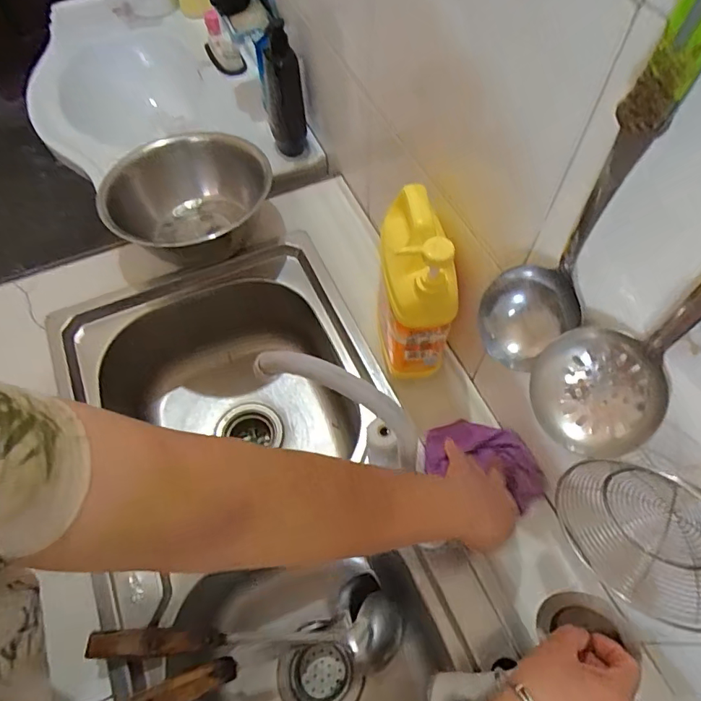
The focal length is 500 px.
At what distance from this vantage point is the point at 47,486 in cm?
24.4

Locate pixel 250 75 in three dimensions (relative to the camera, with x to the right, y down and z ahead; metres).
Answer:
(-0.212, -0.583, 1.052)

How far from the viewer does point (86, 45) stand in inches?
45.08

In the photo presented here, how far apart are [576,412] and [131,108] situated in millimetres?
1297

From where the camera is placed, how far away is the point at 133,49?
1.118 m

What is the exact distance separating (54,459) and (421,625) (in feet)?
1.826

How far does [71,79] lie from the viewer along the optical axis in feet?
4.014

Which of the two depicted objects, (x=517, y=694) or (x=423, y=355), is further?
(x=423, y=355)

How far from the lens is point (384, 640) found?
1.991ft

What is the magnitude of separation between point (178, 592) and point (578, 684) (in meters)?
0.413

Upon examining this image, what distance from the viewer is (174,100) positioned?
1.178 meters

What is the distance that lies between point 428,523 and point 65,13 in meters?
1.365

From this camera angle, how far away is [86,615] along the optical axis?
0.541m

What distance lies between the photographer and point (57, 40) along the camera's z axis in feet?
3.819

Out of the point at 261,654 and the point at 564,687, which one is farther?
the point at 261,654

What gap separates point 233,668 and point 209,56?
3.733 feet

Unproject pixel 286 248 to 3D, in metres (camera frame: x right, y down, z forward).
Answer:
(-0.100, -0.159, 0.776)

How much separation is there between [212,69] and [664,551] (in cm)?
118.8

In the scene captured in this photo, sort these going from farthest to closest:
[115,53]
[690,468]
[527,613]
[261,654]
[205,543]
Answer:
[115,53], [261,654], [527,613], [690,468], [205,543]

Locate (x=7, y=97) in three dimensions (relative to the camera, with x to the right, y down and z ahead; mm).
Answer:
(-1364, -1004, 1972)

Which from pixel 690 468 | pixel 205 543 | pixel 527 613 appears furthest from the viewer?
pixel 527 613

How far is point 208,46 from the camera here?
3.482ft

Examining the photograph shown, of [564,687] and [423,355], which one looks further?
[423,355]
